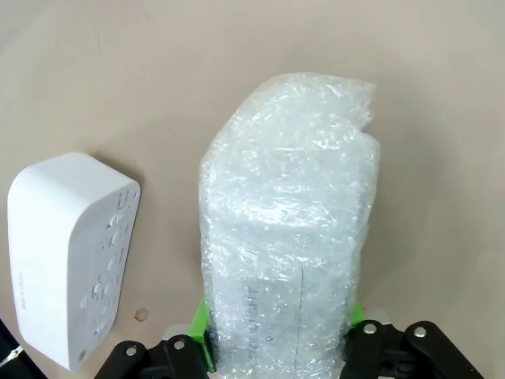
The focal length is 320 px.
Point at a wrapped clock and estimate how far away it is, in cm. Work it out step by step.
Location: (288, 237)
Endpoints: (201, 239), (364, 239)
Apparent size = 364 - 201 = 163 px
Actual size ≈ 5.2 cm
Depth = focal length · actual size / apparent size = 320 · 5.2 / 163 = 10.2 cm
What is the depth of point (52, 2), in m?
0.16
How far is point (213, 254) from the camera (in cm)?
10.4
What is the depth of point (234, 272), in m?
0.10
